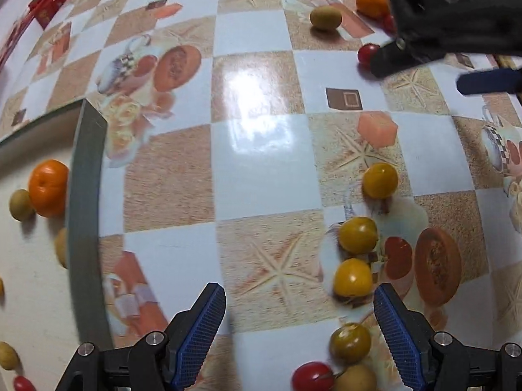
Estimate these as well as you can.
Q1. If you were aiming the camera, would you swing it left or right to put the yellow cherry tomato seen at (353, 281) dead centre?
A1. right

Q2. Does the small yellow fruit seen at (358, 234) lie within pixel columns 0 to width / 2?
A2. no

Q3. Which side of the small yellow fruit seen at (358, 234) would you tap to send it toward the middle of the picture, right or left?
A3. right

